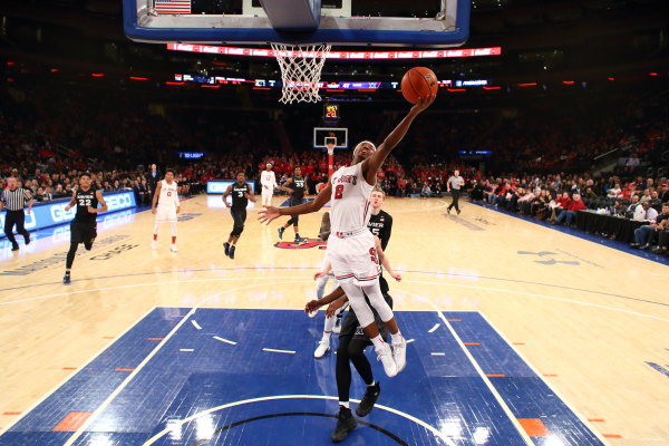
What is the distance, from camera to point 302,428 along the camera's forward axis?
13.1 feet

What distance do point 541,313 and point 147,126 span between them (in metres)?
32.9

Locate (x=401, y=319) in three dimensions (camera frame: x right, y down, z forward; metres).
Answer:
(0.96, 1.37, 6.75)

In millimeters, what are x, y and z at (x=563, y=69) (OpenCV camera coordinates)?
(14854, -9939, 30703)

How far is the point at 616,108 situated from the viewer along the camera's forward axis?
31.5 m

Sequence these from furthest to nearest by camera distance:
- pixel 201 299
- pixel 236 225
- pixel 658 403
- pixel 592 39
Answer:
1. pixel 592 39
2. pixel 236 225
3. pixel 201 299
4. pixel 658 403

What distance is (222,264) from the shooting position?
398 inches

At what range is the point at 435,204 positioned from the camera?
80.6 feet

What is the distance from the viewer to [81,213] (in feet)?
27.3

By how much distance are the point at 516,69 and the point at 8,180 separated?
31394 millimetres

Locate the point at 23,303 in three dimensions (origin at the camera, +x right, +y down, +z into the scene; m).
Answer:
(-4.73, 1.23, 7.21)

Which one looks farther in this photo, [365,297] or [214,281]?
[214,281]

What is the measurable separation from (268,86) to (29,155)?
51.1 feet

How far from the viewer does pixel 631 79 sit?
30.1 meters

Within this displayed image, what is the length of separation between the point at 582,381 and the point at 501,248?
7978 mm

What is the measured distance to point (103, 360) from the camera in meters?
5.23

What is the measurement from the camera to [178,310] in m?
7.03

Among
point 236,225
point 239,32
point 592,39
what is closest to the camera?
point 239,32

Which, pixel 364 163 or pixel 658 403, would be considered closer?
pixel 364 163

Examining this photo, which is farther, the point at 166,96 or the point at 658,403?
the point at 166,96

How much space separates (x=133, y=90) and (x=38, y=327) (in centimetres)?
3114

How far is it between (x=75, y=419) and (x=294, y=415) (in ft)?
6.17

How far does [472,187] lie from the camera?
30.3 metres
